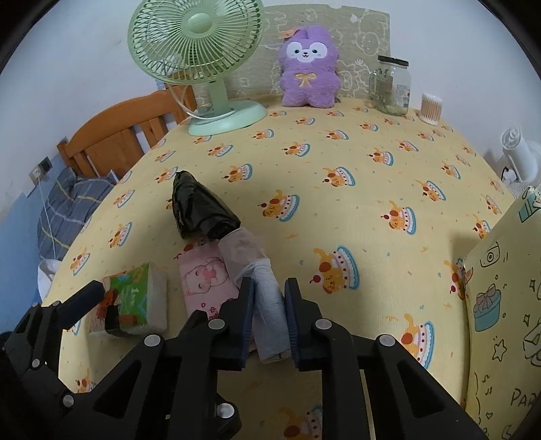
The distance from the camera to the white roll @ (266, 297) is 10.9 cm.
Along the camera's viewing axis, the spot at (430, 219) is 16.0 cm out.
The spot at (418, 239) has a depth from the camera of 14.9 cm.
